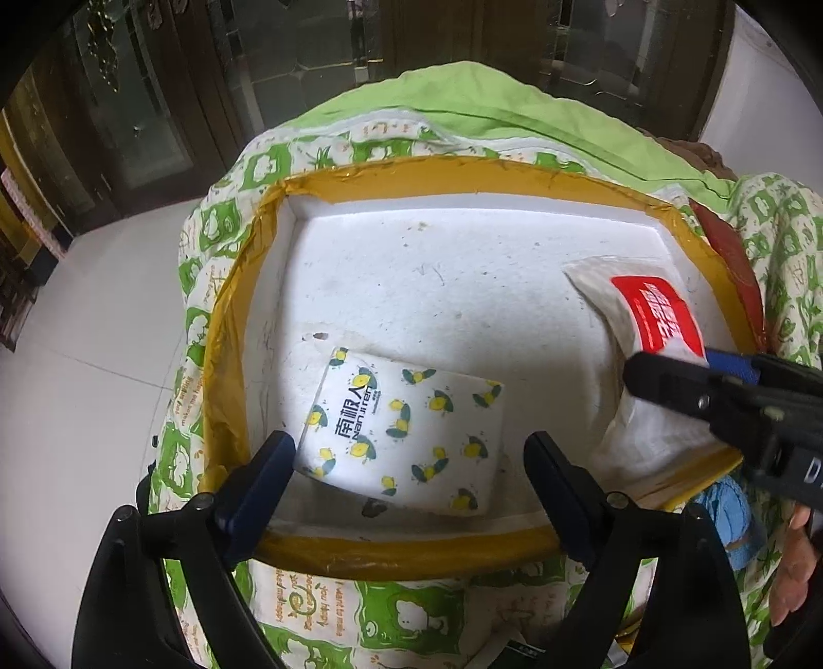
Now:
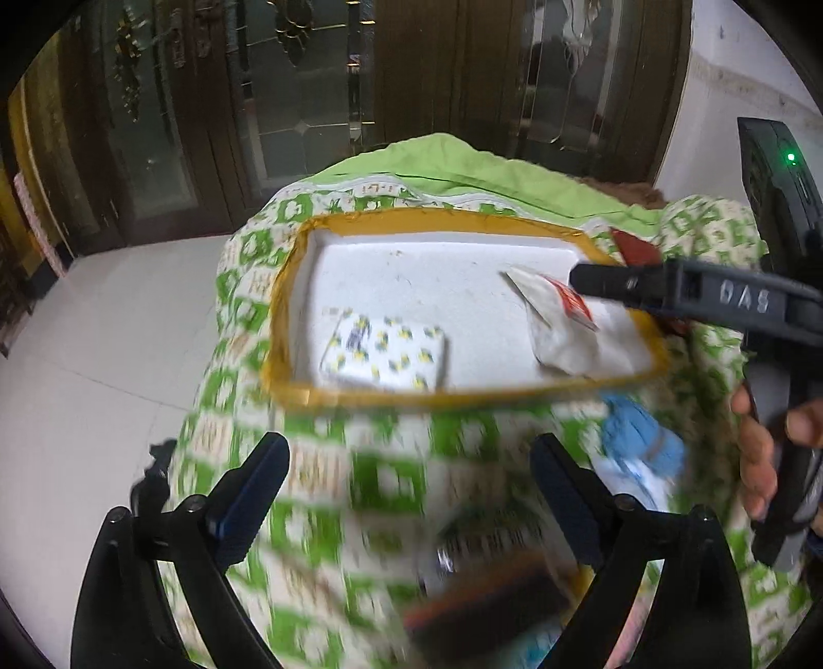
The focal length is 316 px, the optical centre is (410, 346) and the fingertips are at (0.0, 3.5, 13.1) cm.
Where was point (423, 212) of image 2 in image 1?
[457, 162]
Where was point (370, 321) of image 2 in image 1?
[377, 378]
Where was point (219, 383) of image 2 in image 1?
[173, 451]
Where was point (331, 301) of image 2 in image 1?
[317, 312]
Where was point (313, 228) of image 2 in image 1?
[286, 196]
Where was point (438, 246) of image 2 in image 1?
[481, 214]
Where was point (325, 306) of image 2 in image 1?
[308, 322]
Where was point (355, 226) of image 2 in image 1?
[352, 187]
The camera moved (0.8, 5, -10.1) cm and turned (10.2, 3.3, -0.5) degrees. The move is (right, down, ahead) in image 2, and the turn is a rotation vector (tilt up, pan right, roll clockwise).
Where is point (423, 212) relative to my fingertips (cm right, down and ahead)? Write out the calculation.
Match in image 1: (457, 162)
Lens distortion: too large to triangulate
Depth by eye ~ 28.1 cm
Right of the camera ~ 1.2 cm
Down from the camera ~ -12.7 cm
Offset = (right, down, depth) - fingertips = (1.2, -12.7, 28.1) - (0.0, 3.5, 13.1) = (1.2, -16.2, 15.0) cm
Between the fingers? no
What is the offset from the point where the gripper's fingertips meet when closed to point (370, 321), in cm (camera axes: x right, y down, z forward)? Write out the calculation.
Match in image 1: (377, 378)
Lens distortion: small
Without the rotation = (377, 378) rotated by (-10.2, -3.3, 0.5) degrees = (356, 437)
Disparity in y = 437 - 321 = 116 px
Pixels from centre = 437 - 346 = 91 px
Depth = (focal length * move down - pixels from centre * move ahead) / disparity = (316 * 5 - 91 * (-10.1)) / 116 = (1580 - (-919.1)) / 116 = 2499.1 / 116 = 21.5 cm
Right of the camera = (x - centre x) * depth / focal length = (370 - 410) * 21.5 / 316 = -2.7 cm
Down from the camera = (y - centre y) * depth / focal length = (321 - 346) * 21.5 / 316 = -1.7 cm
Offset = (right, down, depth) - fingertips = (-2.7, -1.7, 21.5) - (0.0, 3.5, 13.1) = (-2.7, -5.2, 8.4) cm
Between the fingers? no
